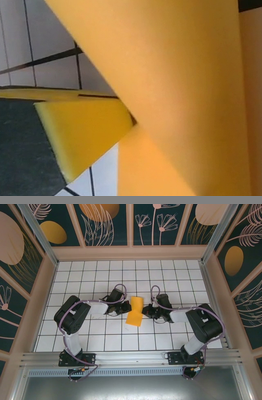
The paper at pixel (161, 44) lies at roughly 0.081 meters from the camera.
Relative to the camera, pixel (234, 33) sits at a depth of 0.083 meters.
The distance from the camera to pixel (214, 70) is 0.081 meters.
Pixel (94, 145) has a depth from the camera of 0.139 meters.
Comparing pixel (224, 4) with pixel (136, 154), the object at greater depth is pixel (136, 154).
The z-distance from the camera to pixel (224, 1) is 0.080 meters.
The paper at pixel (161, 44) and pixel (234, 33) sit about 0.020 meters from each other.
